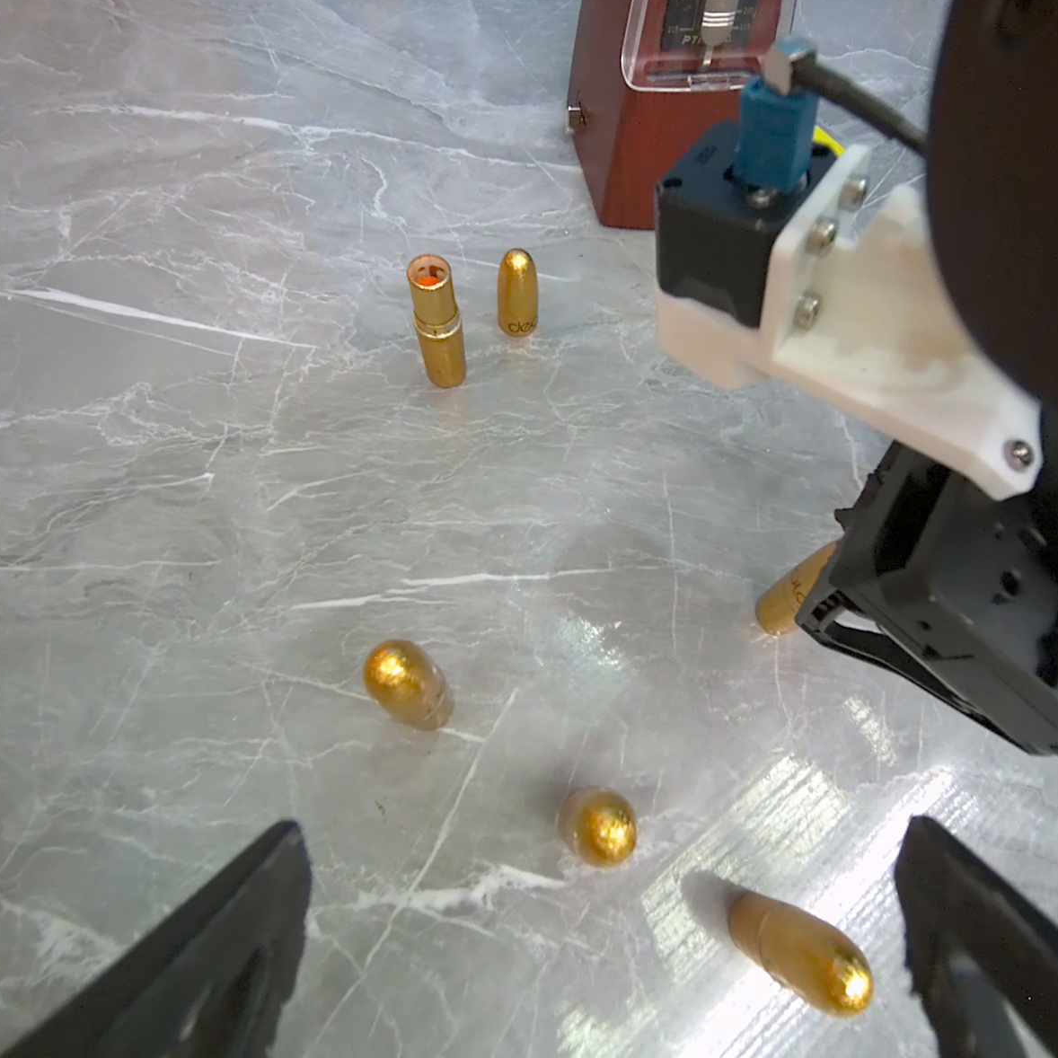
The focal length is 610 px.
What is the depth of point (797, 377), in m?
0.132
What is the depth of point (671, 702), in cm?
23.5
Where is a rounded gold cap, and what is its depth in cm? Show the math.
Pixel: (520, 292)
Endpoints: (518, 249), (518, 337)
Size in the image = 337 - 249 = 88 px
Real size ≈ 3.9 cm
Distance from the camera = focal length · real size / size in the image = 610 · 3.9 / 88 = 27.0 cm
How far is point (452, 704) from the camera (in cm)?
22.2
